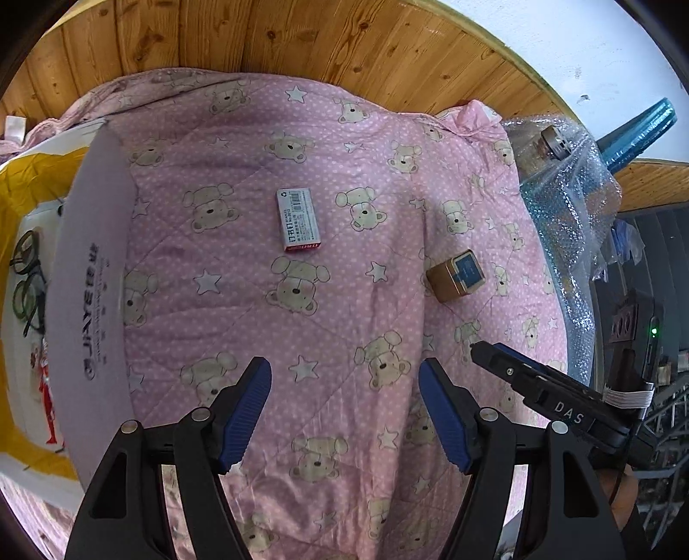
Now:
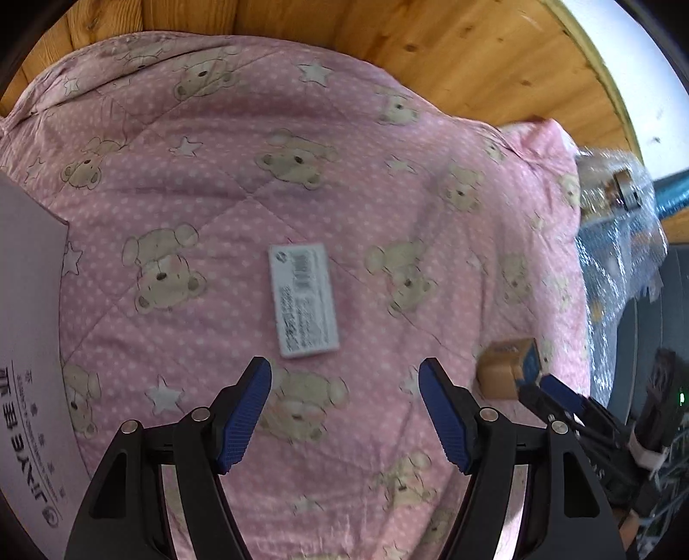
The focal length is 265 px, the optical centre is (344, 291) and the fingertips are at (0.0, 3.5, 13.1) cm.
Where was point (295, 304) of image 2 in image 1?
[293, 218]
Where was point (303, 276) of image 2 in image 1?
[297, 203]
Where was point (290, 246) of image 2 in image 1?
[289, 189]
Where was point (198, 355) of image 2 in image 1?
[232, 253]
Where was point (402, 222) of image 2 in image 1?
[358, 179]
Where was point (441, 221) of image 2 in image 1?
[387, 178]
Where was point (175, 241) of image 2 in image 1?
[218, 193]
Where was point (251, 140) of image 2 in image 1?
[260, 138]
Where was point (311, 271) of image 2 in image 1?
[301, 201]
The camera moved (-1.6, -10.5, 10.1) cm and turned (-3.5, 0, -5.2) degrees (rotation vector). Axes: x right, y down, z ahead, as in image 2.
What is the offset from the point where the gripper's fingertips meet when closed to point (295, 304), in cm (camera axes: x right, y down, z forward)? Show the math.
Match in image 1: (293, 218)
Lens distortion: small
Corrected for the turn = (293, 218) rotated by (3.5, 0, 5.2) degrees = (300, 196)
Shift in y = 196 - 304 = -108 px
Pixels from centre = 196 - 291 = -95 px
Depth = (focal length × move down - pixels from centre × move ahead) / shift = (265 × (-10.5) - (-95) × 10.1) / (-108) = (-2782.5 - (-959.5)) / (-108) = -1823 / (-108) = 16.9 cm
Right of the camera = (x - centre x) × depth / focal length = (295 - 344) × 16.9 / 265 = -3.1 cm
Down from the camera = (y - centre y) × depth / focal length = (304 - 291) × 16.9 / 265 = 0.8 cm
Offset = (right, down, depth) - fingertips = (-3.1, 0.8, 16.9) - (0.0, 3.5, 13.1) = (-3.1, -2.7, 3.8) cm
Between the fingers? no
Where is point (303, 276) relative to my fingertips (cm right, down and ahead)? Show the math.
Match in image 1: (297, 203)
Lens distortion: too large to triangulate
Estimated depth ≈ 16.3 cm
Right of the camera = (x - centre x) × depth / focal length = (303 - 344) × 16.3 / 265 = -2.5 cm
Down from the camera = (y - centre y) × depth / focal length = (276 - 291) × 16.3 / 265 = -0.9 cm
Offset = (right, down, depth) - fingertips = (-2.5, -0.9, 16.3) - (0.0, 3.5, 13.1) = (-2.5, -4.4, 3.2) cm
Between the fingers? no
